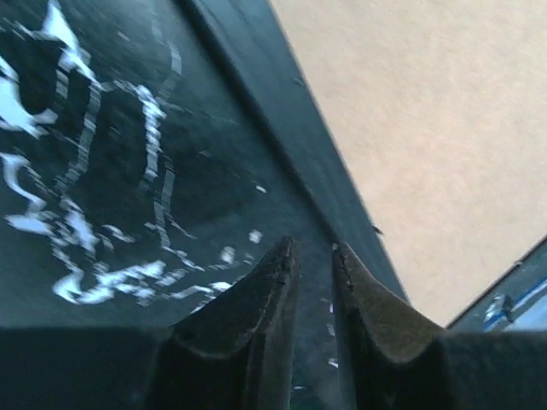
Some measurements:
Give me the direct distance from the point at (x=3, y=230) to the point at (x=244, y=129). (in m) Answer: 0.068 m
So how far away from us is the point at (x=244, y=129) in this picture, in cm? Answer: 14.0 cm
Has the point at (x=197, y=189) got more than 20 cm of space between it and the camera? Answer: no
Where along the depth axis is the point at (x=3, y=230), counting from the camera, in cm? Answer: 12.2 cm
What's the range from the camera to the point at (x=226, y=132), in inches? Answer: 5.4 in
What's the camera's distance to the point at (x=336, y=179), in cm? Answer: 17.2 cm
